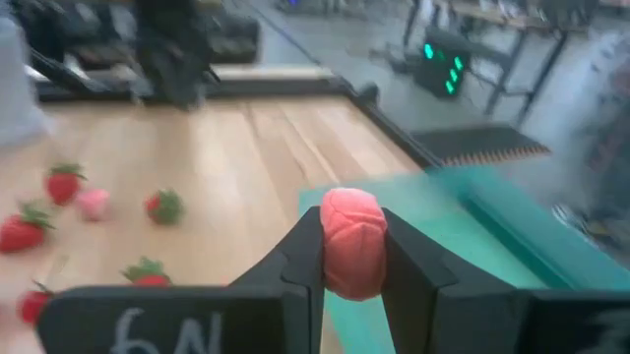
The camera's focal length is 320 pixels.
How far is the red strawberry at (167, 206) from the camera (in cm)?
32.0
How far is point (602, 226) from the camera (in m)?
1.980
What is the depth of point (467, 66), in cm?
321.6
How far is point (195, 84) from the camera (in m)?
0.322
